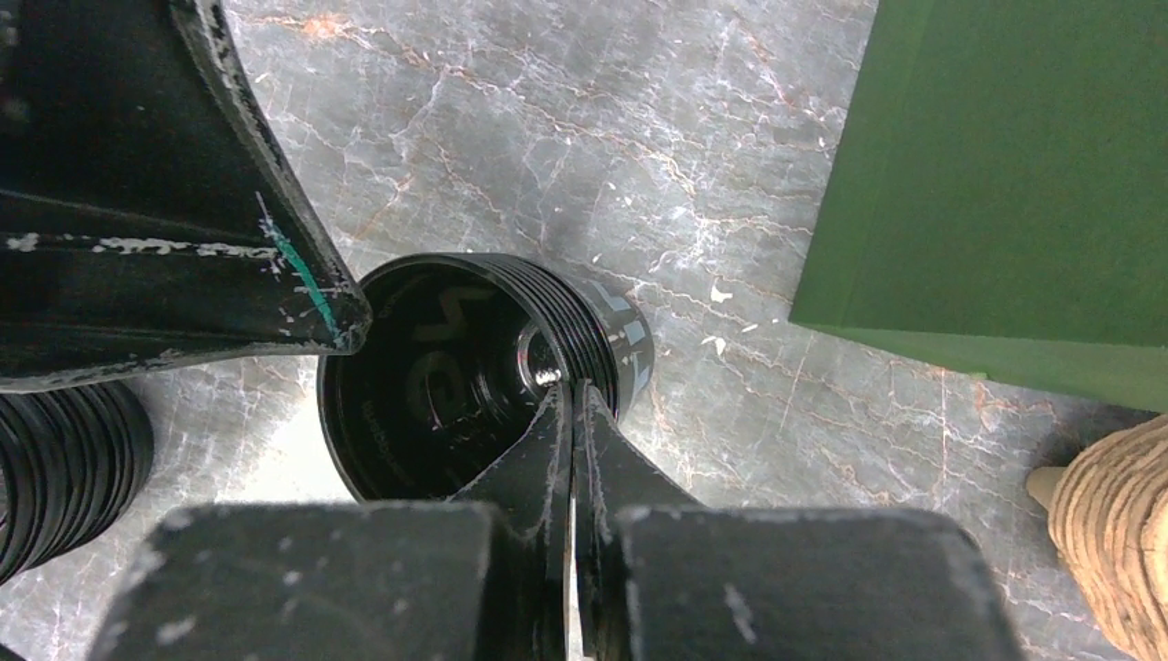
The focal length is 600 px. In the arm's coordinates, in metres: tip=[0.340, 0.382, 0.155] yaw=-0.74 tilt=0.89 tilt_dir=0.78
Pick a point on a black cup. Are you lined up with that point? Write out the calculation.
Black cup: at (492, 329)
Spot straight below the gripper: (561, 365)
Gap right in the image ≈ -0.028 m
Gap up in the image ≈ 0.018 m
Image right, in the arm's axes = (cos(yaw), sin(yaw)) = (cos(-0.74), sin(-0.74)) = (0.738, -0.674)
Image up, in the arm's axes = (-sin(yaw), cos(yaw)) = (0.674, 0.738)
Move = gap right · image right + gap up · image up = -0.028 · (0.738, -0.674) + 0.018 · (0.674, 0.738) = (-0.009, 0.032) m
Target = tip + move = (0.340, 0.382) + (-0.009, 0.032) = (0.331, 0.414) m
Length of the move = √((-0.009)² + 0.032²) = 0.033 m
Lined up (within 0.02 m)? 0.033 ≥ 0.02, so no
